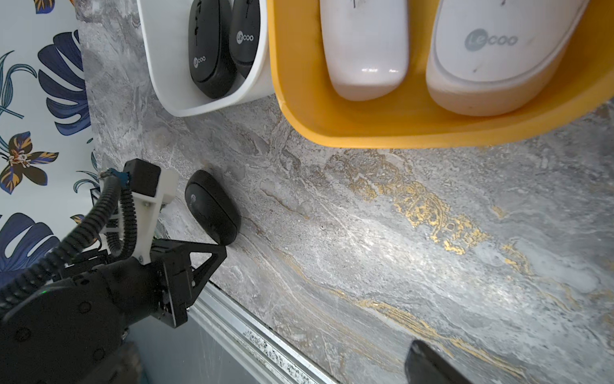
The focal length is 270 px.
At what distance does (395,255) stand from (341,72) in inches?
5.36

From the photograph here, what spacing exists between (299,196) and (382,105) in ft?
0.35

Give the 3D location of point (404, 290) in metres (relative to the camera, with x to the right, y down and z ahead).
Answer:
(0.077, 0.074, 0.225)

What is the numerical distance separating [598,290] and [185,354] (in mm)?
554

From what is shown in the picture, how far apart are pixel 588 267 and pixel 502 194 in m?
0.05

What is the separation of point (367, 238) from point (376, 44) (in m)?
0.14

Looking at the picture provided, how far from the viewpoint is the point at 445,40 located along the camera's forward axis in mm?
151

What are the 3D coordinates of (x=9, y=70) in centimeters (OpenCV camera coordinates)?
(-57.8, -22.0, 46.9)

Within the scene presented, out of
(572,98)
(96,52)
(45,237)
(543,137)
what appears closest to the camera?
(572,98)

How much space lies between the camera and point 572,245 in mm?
168

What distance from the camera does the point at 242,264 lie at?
1.095 ft

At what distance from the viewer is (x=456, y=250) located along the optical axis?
0.20 m

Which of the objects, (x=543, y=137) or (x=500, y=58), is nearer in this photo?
(x=500, y=58)

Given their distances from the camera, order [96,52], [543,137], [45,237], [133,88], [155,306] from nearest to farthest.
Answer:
1. [543,137]
2. [155,306]
3. [133,88]
4. [96,52]
5. [45,237]

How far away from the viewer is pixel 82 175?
0.60m

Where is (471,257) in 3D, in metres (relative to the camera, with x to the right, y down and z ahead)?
(0.110, 0.042, 0.196)

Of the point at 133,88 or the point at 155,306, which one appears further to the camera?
the point at 133,88

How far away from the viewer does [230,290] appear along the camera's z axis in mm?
359

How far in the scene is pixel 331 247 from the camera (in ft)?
0.84

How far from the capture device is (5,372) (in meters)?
0.11

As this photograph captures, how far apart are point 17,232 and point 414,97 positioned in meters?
0.79

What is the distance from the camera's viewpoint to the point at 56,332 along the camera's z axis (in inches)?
5.12

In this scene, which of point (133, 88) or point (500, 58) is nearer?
point (500, 58)
